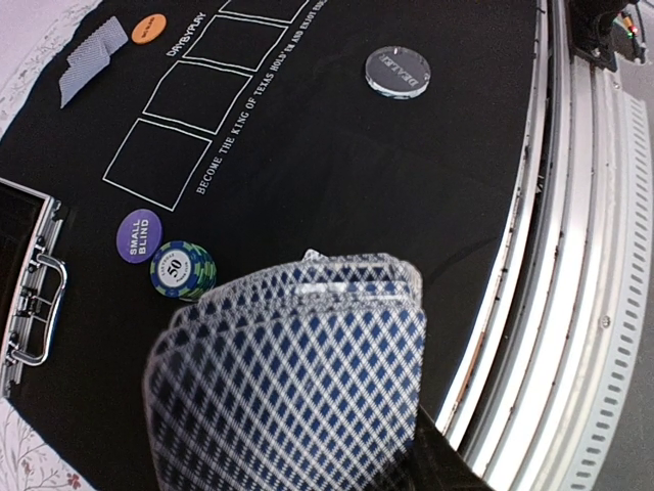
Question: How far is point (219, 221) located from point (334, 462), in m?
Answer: Approximately 0.226 m.

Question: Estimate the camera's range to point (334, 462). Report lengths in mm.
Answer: Around 62 mm.

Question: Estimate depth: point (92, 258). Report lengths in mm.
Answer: About 263 mm.

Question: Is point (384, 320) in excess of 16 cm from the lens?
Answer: no

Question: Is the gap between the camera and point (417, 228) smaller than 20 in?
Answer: yes

